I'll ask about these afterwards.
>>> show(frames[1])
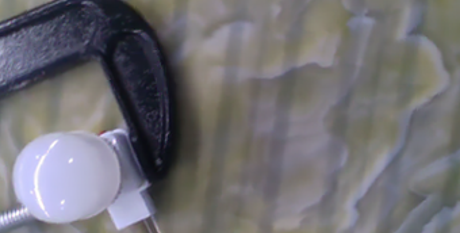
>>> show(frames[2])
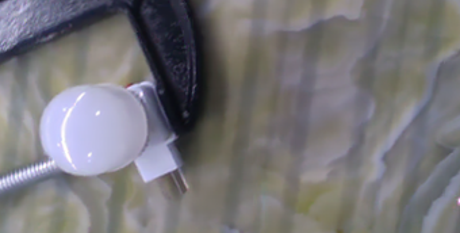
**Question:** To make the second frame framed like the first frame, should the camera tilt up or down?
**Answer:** up

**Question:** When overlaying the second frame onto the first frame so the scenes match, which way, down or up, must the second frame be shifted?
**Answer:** down

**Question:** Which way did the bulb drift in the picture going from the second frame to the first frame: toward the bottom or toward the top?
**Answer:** toward the bottom

